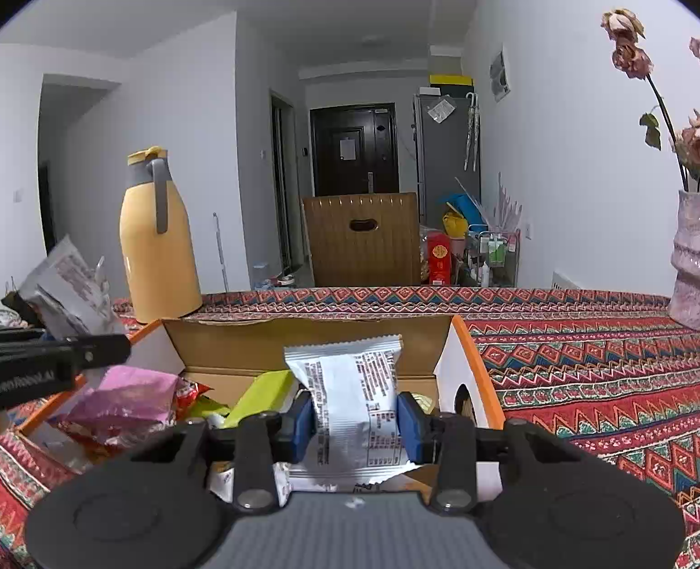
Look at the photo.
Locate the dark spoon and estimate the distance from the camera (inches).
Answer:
I don't see the dark spoon anywhere in the frame.
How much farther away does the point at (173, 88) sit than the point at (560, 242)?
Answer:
roughly 45 inches
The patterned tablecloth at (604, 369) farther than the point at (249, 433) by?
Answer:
roughly 9 inches
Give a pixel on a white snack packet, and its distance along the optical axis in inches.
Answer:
(350, 392), 5 inches
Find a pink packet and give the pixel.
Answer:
(127, 395)
